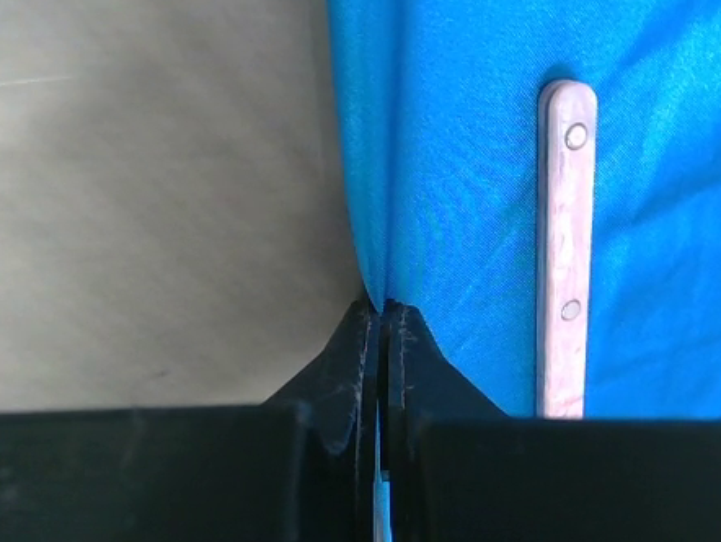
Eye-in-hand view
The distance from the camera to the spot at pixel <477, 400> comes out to 9 centimeters.
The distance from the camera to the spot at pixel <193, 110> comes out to 12 centimeters.
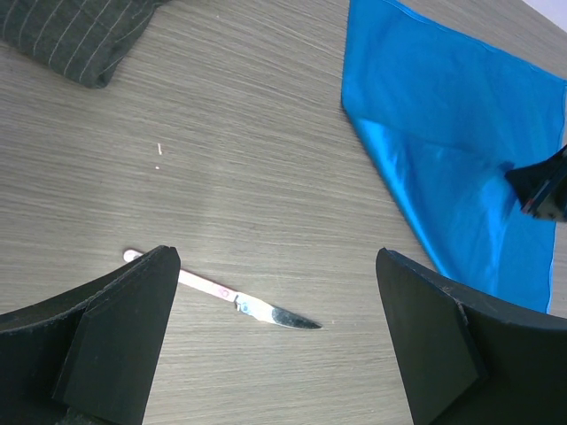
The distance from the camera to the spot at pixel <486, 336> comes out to 7 centimeters.
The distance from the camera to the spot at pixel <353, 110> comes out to 42 centimeters.
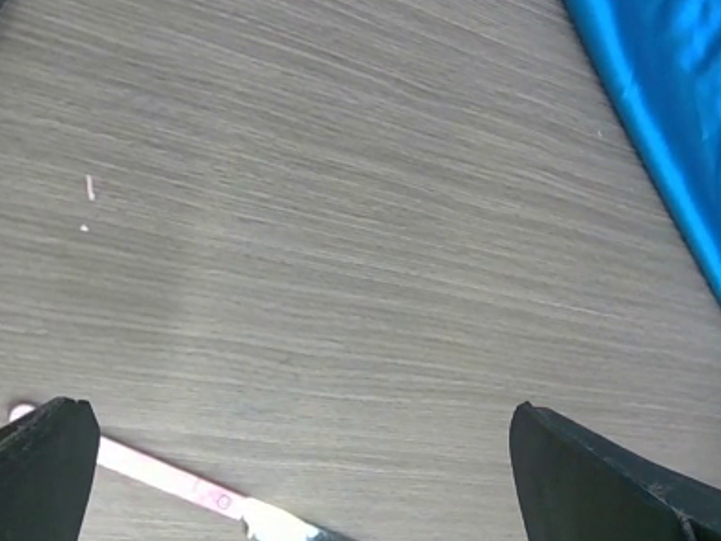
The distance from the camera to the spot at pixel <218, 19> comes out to 34 centimeters.
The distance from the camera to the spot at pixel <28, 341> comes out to 30 centimeters.
